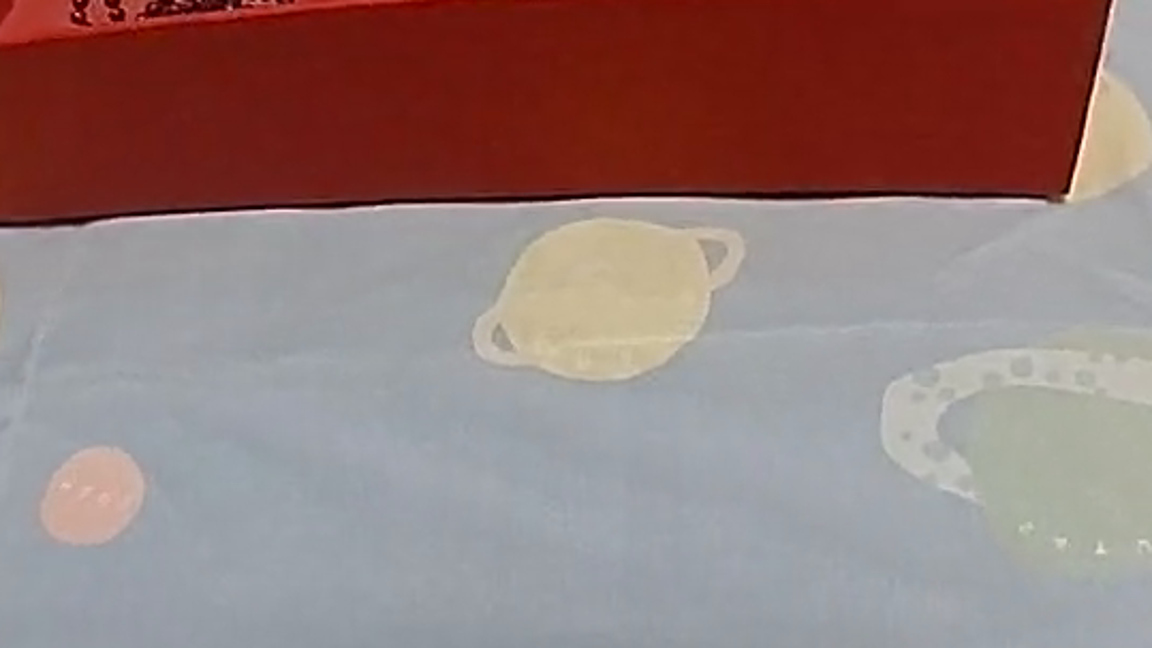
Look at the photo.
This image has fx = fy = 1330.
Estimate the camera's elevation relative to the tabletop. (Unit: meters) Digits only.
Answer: 0.176
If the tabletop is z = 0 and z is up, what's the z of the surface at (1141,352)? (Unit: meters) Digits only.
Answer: 0.000
